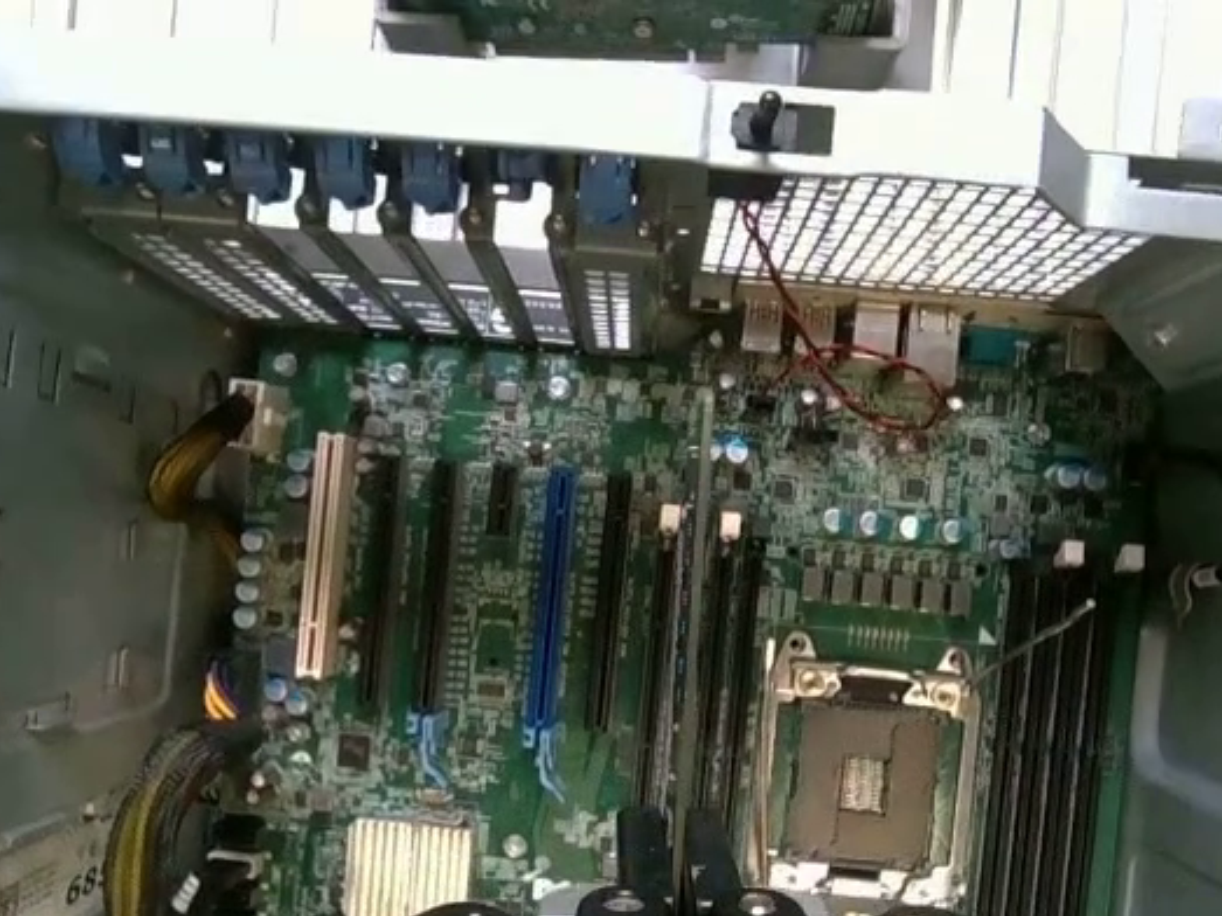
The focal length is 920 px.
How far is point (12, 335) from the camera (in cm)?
21.8
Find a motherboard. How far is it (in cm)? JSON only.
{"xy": [554, 590], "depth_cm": 32.2}
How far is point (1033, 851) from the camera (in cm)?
32.3
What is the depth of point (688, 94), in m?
0.18
